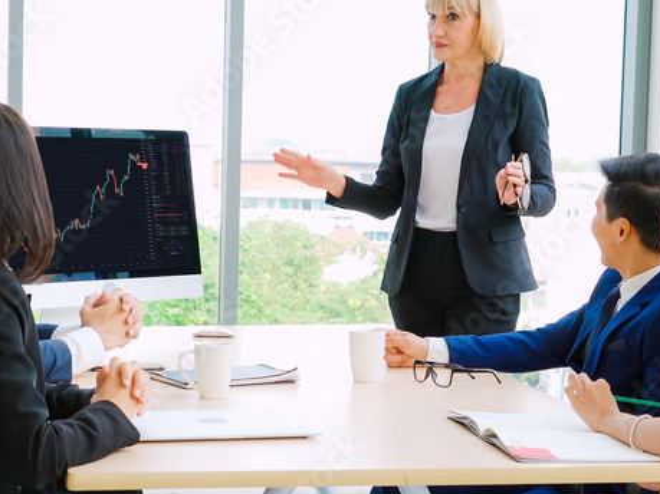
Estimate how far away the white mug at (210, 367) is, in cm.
191.6
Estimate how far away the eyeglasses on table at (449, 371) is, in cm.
220.5
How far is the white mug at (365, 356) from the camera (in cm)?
211.1
